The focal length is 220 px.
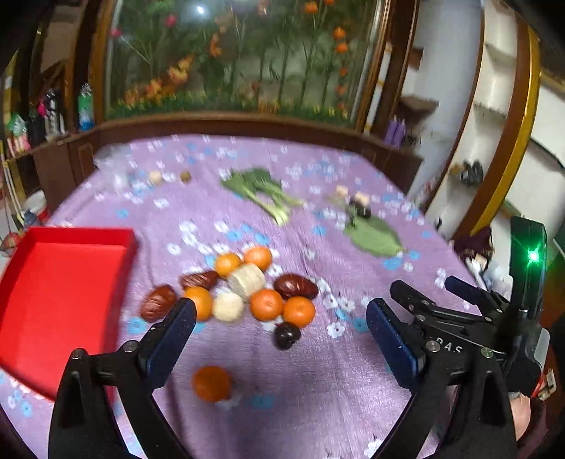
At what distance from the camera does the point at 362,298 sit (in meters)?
0.262

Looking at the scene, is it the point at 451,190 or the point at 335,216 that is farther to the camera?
the point at 451,190

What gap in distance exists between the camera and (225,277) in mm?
237

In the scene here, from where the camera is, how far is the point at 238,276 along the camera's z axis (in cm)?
22.5

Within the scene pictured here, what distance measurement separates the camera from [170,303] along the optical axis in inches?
7.45

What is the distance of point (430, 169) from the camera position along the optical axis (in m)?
1.369

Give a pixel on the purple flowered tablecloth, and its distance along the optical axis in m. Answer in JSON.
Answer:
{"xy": [248, 352], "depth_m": 0.186}

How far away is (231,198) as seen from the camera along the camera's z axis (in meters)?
0.379

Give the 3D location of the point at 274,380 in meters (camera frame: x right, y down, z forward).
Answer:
(-0.007, 0.131, 0.168)

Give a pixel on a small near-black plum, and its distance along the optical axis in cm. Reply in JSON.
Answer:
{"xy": [287, 336], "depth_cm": 18.9}

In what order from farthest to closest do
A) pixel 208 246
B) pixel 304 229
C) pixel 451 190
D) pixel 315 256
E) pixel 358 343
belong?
pixel 451 190
pixel 304 229
pixel 315 256
pixel 208 246
pixel 358 343

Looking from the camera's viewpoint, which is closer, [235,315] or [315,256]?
[235,315]

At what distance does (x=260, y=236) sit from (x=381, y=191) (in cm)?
39.9

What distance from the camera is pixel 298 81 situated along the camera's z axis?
113.6 cm

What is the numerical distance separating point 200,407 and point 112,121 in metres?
1.559

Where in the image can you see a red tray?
(53, 299)

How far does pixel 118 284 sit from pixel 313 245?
10.54 inches

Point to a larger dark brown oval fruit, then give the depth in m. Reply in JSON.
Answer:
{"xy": [295, 286], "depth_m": 0.231}

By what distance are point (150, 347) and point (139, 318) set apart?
162mm

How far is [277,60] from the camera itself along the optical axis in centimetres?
100.9

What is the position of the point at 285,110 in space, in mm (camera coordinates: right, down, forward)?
(25, -822, 1226)
